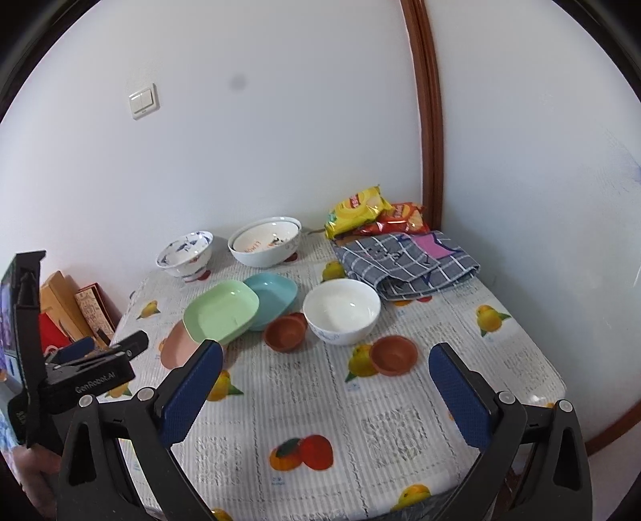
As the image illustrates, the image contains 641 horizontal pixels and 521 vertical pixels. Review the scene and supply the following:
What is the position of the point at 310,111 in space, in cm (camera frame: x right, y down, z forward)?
(-4.1, -43.8, 56.7)

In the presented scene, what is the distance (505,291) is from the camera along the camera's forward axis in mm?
516

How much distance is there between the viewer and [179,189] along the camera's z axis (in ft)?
1.97

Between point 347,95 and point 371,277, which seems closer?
point 371,277

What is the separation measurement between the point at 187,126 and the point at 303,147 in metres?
0.34

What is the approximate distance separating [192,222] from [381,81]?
698 mm

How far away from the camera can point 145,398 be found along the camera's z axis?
0.06 meters

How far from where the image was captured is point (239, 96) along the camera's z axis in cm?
50.2

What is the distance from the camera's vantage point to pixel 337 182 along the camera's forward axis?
0.69m

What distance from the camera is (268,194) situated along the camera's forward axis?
0.67 metres

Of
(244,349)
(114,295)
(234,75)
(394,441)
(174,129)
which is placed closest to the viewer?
(394,441)

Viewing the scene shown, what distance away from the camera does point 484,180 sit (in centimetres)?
50.3

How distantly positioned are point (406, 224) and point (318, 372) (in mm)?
412

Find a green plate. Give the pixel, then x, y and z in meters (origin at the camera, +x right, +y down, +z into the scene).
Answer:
[221, 310], at (-0.199, 0.072, 0.442)

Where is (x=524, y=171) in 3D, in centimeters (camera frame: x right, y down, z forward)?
(42.2, -21.5, 36.4)

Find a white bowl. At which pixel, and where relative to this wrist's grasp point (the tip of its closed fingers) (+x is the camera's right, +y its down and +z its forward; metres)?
(341, 310), offset (0.027, 0.030, 0.306)

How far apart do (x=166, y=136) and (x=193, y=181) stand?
16.5cm

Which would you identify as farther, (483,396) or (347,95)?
(347,95)

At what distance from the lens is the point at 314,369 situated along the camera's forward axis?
1.185ft
